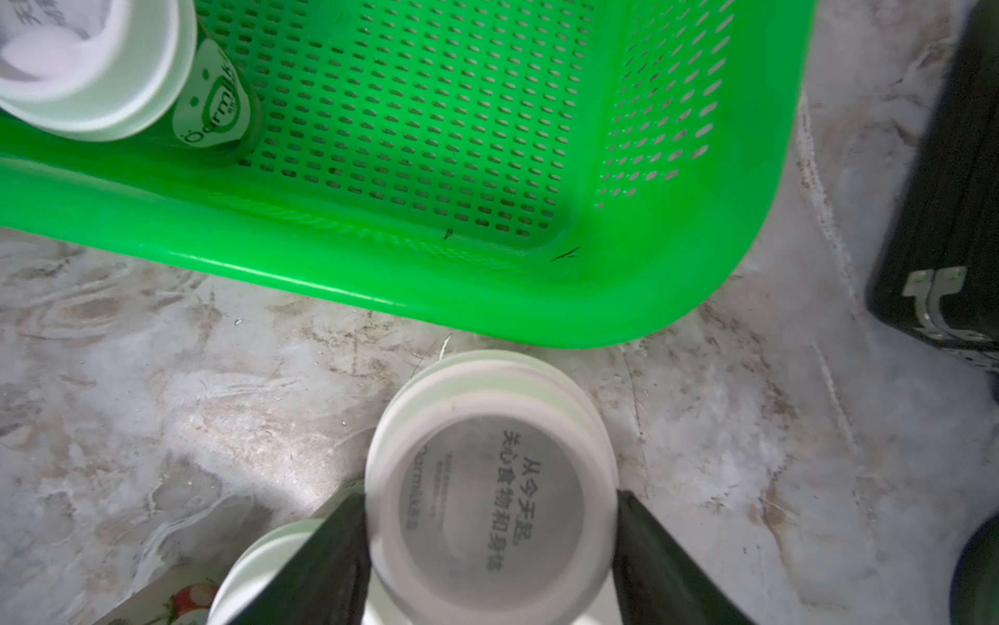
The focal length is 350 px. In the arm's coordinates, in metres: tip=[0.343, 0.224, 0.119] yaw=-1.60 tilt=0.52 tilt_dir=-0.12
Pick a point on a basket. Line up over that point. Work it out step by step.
Basket: pixel (511, 170)
Where the gripper would land: (494, 510)
Offset right in the image ~ 0.013 m
Offset up in the image ~ 0.128 m
Image right, in the arm's axes = (cos(yaw), sin(yaw)) = (cos(-1.60), sin(-1.60)) = (-0.029, -1.000)
Image up, in the arm's axes = (-sin(yaw), cos(yaw)) = (1.000, -0.029)
Move = offset right * image right + offset up * image up = 0.013 * (-0.029, -1.000) + 0.128 * (1.000, -0.029) = (0.128, -0.017) m
Target = tip + move = (0.343, 0.224) + (0.128, -0.017) = (0.471, 0.207) m
Length of the move = sqrt(0.128**2 + (-0.017)**2) = 0.129 m
Already lined up (within 0.02 m)? 0.129 >= 0.02, so no
